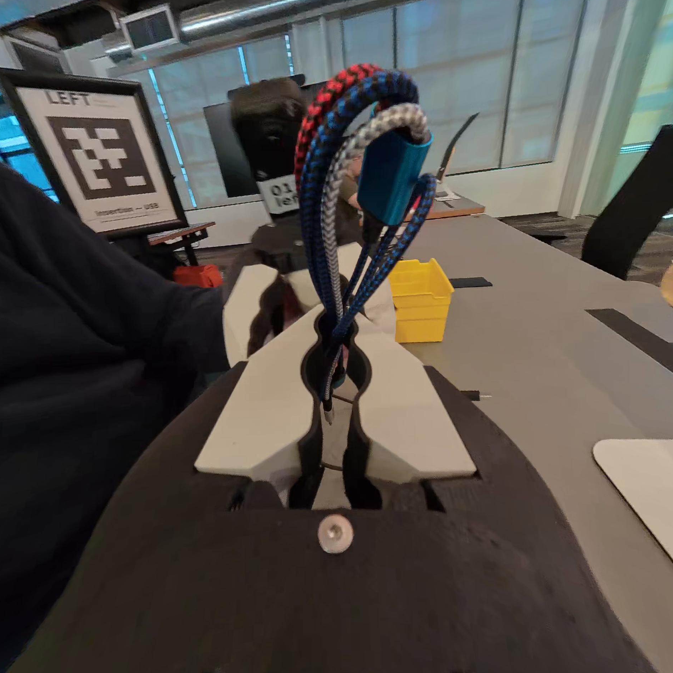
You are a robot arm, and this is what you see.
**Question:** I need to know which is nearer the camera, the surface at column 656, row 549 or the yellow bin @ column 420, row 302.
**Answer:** surface at column 656, row 549

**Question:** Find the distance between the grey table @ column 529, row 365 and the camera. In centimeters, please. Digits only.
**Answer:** 44.1

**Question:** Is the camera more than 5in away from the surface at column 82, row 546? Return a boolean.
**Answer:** true

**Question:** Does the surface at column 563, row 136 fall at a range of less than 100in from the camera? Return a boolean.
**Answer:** false

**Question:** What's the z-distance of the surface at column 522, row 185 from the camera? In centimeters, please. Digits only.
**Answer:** 439.7

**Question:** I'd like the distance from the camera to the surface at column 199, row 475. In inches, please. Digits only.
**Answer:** 2.4

